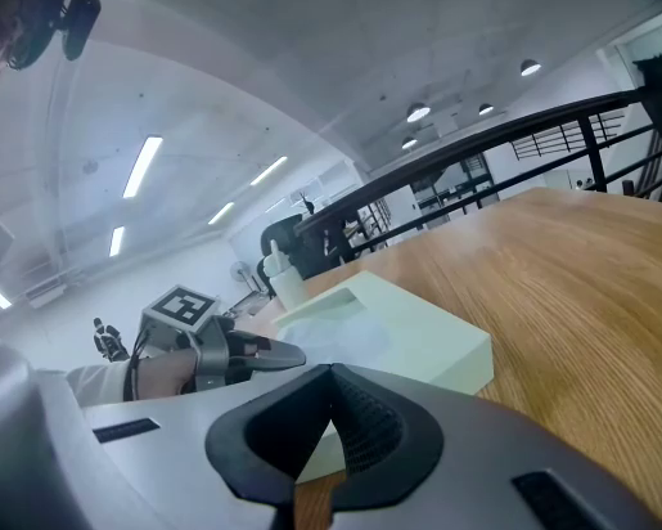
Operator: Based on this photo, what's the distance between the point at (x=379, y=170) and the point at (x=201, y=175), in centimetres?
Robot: 496.6 centimetres.
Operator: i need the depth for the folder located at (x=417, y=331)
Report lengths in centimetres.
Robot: 16.6 centimetres.
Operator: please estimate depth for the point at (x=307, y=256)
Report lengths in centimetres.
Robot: 114.3 centimetres.
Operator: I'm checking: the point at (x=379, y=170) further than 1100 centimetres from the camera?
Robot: No.
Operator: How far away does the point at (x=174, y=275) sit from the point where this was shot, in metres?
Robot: 4.603 metres.
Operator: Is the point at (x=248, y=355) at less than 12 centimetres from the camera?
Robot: No.
